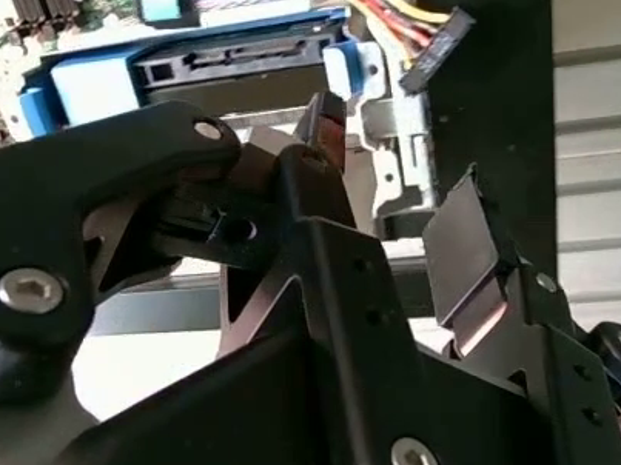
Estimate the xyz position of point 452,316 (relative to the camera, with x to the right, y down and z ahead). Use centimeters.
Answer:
(3.0, 1.8, 12.9)

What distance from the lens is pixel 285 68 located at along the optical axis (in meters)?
0.19

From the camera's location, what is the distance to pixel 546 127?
0.17m

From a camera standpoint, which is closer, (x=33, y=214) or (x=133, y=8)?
(x=33, y=214)

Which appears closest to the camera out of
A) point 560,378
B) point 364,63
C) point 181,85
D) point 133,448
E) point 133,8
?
point 133,448

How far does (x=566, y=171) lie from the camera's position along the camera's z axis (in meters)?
0.35

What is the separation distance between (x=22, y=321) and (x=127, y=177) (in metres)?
0.03

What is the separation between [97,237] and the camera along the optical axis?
0.09m

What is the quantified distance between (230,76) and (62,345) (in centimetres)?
14.4

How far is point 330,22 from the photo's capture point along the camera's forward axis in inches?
7.40

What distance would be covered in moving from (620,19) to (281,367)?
308 millimetres

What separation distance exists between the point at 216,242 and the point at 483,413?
0.05 m

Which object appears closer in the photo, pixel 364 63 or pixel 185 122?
pixel 185 122

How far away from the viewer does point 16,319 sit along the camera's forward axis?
6.7 cm

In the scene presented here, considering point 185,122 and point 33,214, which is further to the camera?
point 185,122

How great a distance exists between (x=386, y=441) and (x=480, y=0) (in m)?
0.12

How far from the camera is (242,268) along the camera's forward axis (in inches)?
4.47

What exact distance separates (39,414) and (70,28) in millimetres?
312

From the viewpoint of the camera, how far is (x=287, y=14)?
18.8 centimetres

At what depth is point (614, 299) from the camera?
387 millimetres

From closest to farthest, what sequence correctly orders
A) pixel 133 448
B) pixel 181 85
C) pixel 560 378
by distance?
pixel 133 448 → pixel 560 378 → pixel 181 85

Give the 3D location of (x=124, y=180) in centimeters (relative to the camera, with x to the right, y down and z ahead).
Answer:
(-2.7, -0.8, 9.1)

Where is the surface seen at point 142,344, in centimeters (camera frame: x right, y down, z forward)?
(-12.7, 8.5, 47.4)
